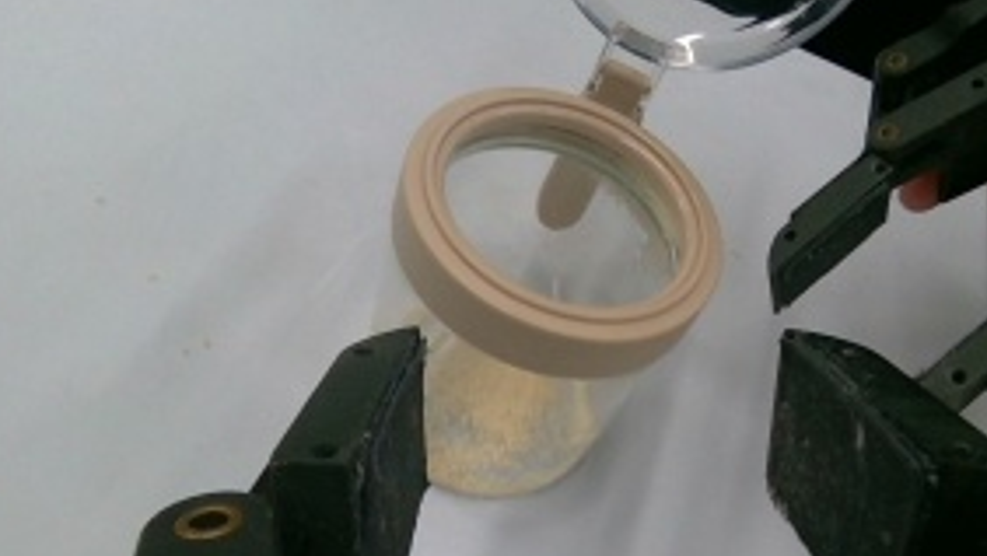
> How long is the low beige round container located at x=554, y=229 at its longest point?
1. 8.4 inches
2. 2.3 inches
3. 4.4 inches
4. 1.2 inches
3
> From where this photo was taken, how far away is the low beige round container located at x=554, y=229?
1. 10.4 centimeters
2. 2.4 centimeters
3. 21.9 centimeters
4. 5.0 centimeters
3
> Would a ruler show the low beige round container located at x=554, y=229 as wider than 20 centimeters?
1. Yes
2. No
2
